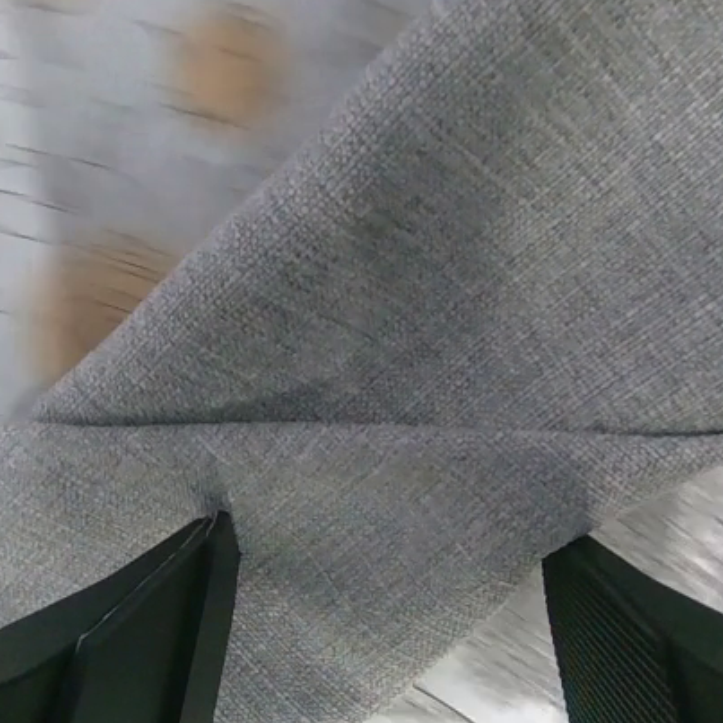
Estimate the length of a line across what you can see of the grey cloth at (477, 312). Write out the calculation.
Physical size ≈ 8.4 cm
Edge pixels: (339, 110), (616, 515)
Size in pixels = √((616 − 339)² + (515 − 110)²) = 491 px
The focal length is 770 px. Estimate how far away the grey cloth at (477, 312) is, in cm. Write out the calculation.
Depth = focal length × physical size ÷ size in pixels = 770 × 8.4 ÷ 491 = 13.2 cm
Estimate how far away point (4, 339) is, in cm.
15.5
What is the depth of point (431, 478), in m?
0.139
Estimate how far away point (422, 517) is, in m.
0.141
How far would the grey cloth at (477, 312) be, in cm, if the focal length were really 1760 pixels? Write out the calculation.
Depth = focal length × physical size ÷ size in pixels = 1760 × 8.4 ÷ 491 = 30.1 cm
